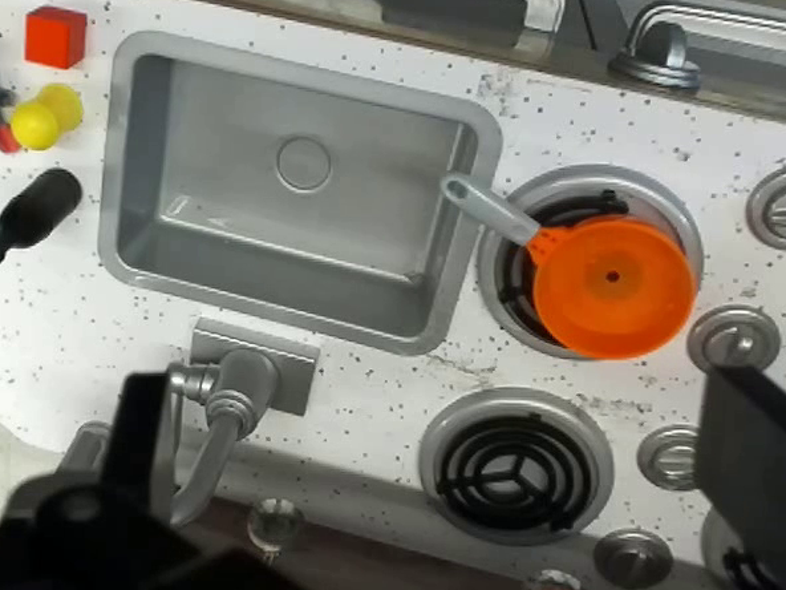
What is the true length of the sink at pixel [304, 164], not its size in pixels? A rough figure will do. 25cm
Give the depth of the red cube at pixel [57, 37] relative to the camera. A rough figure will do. 60cm
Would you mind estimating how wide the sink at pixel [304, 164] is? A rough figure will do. 18cm
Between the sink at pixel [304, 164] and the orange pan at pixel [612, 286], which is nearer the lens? The orange pan
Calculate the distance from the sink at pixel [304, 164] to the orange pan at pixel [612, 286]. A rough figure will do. 23cm
